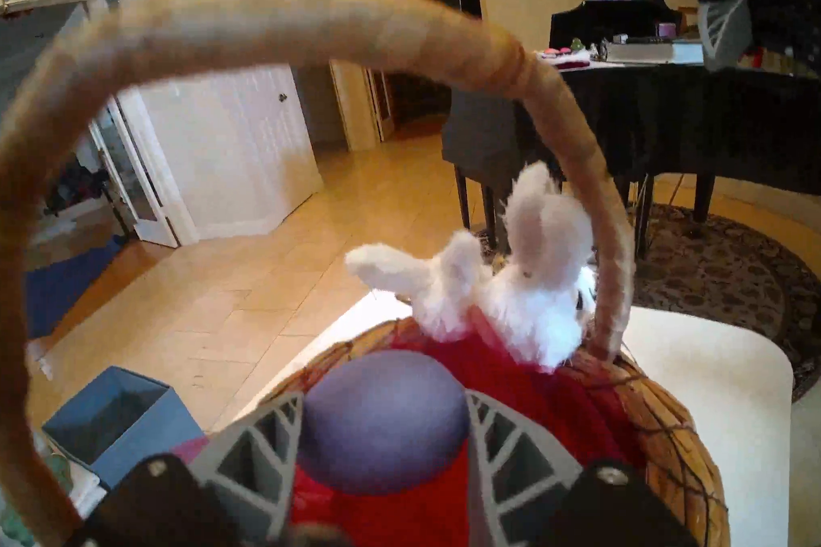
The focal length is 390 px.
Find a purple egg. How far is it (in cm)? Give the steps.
Pixel: (387, 428)
Edges: (381, 493), (385, 350)
Size in pixels = sqrt((385 - 381)^2 + (493 - 350)^2) = 143 px
True size: about 4.0 cm
Depth = focal length * true size / size in pixels = 390 * 4.0 / 143 = 10.9 cm
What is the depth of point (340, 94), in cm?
432.2
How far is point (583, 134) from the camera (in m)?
0.103
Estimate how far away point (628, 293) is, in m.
0.162
